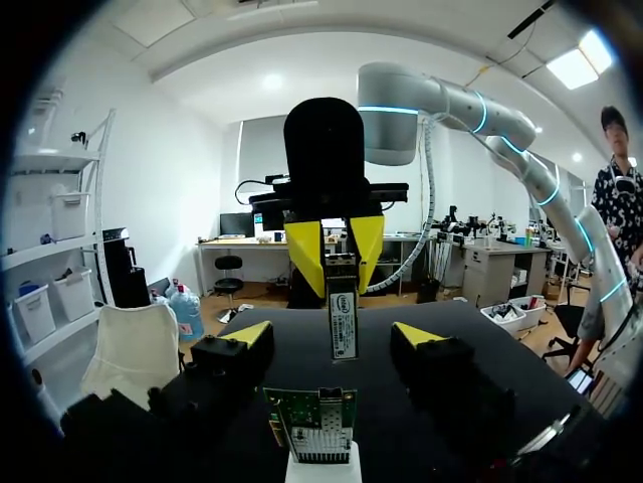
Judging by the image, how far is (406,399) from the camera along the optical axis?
242 millimetres

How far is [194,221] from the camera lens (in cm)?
232.1

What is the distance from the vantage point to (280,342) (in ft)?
1.354

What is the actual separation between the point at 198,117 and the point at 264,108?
3.177 ft

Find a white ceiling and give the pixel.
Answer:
[252, 30]

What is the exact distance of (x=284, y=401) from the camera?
0.393ft

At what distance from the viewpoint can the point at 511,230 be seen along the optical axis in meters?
2.114

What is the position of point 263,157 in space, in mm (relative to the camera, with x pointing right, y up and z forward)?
(-1004, 1319, 2844)

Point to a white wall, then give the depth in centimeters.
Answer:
(192,162), 215.0 centimeters

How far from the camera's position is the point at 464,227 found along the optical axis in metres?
1.792

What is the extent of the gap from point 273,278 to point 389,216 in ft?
6.131

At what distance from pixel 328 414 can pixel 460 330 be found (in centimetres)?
42.9

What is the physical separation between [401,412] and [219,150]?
11.737ft

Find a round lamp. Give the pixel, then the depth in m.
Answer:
[272, 82], 1.825 m

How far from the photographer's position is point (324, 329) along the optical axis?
1.546 feet

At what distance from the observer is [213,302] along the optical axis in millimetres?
2318

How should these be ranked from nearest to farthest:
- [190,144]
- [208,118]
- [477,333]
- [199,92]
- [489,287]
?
1. [477,333]
2. [489,287]
3. [199,92]
4. [190,144]
5. [208,118]

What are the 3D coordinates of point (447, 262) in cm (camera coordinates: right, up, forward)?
(136.1, -18.7, 220.4)

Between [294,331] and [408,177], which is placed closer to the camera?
[294,331]

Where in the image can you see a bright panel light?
(583, 62)

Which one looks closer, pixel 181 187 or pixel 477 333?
pixel 477 333
